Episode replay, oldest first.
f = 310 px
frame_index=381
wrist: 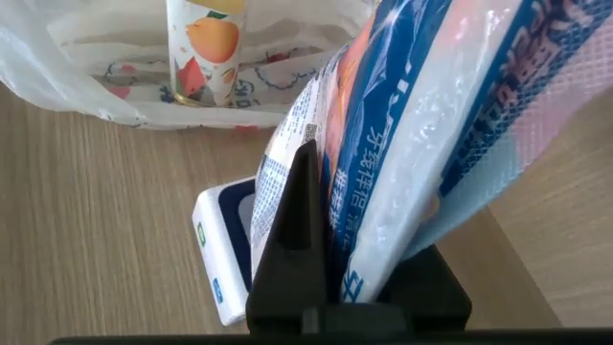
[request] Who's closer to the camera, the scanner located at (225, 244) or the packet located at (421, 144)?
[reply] packet
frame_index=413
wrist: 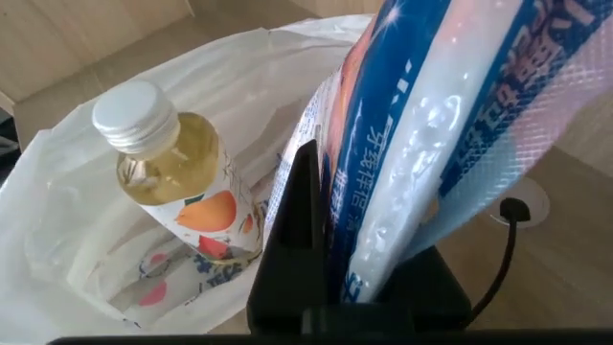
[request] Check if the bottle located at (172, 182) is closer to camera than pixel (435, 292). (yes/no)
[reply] No.
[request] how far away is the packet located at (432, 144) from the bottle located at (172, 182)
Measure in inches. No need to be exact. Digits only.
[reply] 6
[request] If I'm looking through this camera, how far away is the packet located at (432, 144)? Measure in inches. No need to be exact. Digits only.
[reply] 2
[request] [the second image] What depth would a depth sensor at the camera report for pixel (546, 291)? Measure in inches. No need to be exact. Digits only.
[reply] 10
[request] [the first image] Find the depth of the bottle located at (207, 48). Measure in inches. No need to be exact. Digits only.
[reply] 10
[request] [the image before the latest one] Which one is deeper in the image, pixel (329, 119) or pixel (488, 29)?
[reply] pixel (329, 119)
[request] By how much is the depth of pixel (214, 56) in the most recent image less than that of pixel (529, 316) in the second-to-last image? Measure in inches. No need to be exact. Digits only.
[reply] 4
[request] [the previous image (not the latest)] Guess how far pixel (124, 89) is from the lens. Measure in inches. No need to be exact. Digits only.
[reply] 12
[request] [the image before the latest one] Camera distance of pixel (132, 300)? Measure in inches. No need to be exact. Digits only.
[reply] 9
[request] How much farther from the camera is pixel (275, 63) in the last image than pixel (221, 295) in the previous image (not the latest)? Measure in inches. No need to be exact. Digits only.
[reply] 3
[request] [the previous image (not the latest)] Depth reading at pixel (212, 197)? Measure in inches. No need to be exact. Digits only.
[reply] 9
